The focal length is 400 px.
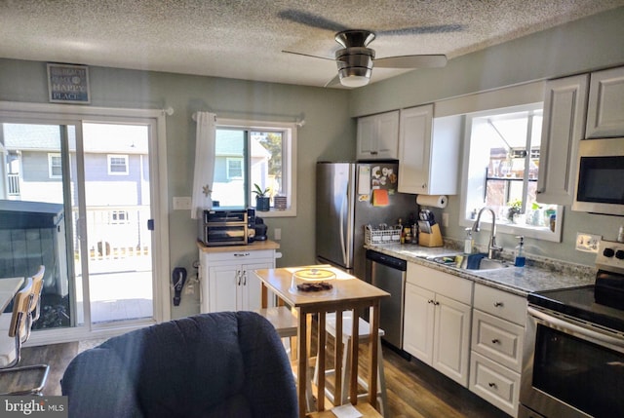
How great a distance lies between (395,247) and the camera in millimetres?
3457

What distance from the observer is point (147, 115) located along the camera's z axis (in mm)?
3605

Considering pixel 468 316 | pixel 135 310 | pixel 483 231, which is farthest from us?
pixel 135 310

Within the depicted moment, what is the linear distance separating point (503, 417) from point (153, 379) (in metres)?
2.24

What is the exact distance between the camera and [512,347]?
2.34 metres

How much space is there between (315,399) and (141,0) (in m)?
2.41

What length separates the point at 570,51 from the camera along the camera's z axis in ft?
7.55

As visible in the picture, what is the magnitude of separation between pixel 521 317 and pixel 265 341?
1530 millimetres

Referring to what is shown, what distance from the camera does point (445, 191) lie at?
11.3 ft

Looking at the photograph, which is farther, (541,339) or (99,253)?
(99,253)

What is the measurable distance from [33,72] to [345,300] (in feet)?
10.2

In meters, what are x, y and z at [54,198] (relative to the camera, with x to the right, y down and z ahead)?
(-2.24, -0.09, 3.51)

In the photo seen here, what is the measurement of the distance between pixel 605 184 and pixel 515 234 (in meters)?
0.89

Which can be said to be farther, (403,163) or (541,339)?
(403,163)

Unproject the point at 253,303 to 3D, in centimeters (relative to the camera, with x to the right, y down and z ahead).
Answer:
(-52, 86, 366)

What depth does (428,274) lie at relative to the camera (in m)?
2.97

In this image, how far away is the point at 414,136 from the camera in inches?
139

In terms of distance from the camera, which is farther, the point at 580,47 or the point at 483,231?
the point at 483,231

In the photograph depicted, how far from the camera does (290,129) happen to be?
414 cm

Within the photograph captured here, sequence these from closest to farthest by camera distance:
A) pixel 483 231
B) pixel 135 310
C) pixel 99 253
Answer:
pixel 483 231, pixel 135 310, pixel 99 253

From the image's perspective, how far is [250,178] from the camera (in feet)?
13.4

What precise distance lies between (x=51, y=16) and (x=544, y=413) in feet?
11.2

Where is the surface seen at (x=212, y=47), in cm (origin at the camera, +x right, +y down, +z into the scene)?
(-70, -114, 285)
